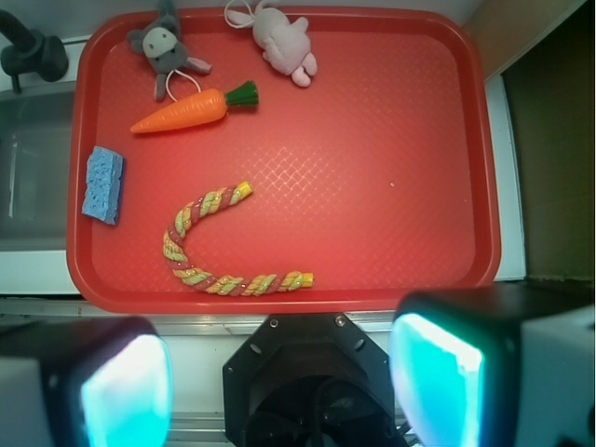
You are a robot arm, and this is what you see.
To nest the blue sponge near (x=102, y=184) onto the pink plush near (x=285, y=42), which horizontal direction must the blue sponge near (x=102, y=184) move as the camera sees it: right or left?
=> right
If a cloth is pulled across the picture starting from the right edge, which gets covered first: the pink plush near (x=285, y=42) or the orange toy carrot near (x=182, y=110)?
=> the pink plush
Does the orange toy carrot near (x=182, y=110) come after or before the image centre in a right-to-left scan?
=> after
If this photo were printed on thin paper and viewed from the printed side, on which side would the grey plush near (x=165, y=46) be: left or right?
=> left
